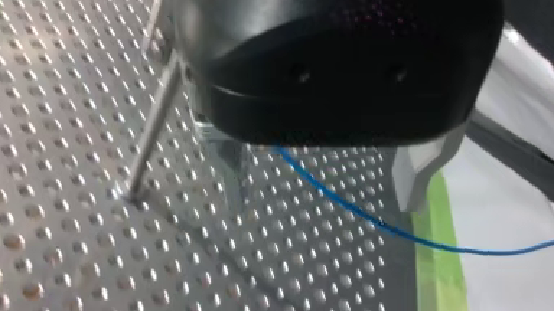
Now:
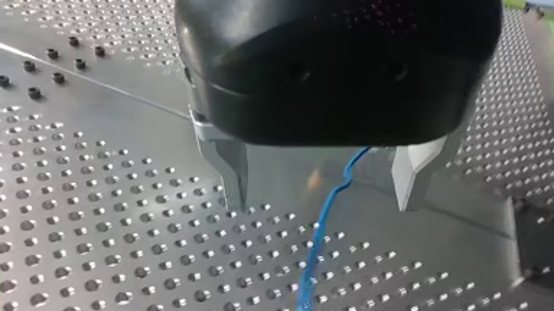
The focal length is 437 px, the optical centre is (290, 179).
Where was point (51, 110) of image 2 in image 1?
out of view
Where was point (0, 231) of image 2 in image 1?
out of view
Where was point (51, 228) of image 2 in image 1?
out of view
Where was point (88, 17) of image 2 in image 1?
out of view
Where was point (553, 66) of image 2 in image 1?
out of view
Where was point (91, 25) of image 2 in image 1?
out of view
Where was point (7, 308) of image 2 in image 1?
out of view
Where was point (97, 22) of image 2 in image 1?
out of view
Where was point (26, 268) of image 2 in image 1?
out of view
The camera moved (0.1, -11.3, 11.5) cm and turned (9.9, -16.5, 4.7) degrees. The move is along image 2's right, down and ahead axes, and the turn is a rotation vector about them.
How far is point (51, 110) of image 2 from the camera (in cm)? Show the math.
Match in image 1: out of view, so can't triangulate
Depth by eye ≈ 36.3 cm
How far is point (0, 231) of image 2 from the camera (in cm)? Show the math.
Match in image 1: out of view, so can't triangulate
Depth by eye ≈ 27.6 cm
